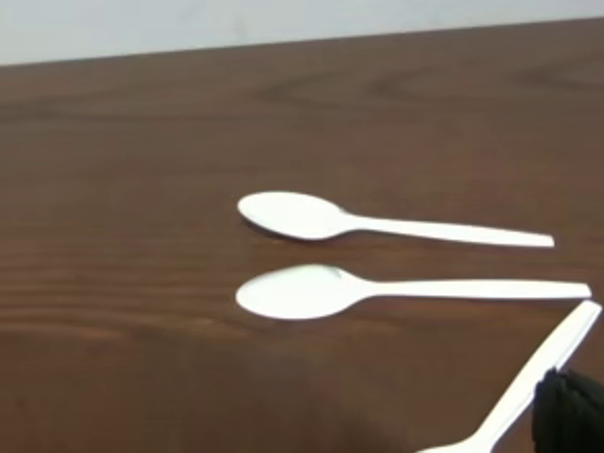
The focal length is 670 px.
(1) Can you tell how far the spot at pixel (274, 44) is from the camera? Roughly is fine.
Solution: 59 cm.
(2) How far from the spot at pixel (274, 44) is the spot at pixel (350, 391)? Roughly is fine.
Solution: 38 cm.
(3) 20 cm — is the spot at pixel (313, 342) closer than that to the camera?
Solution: No.
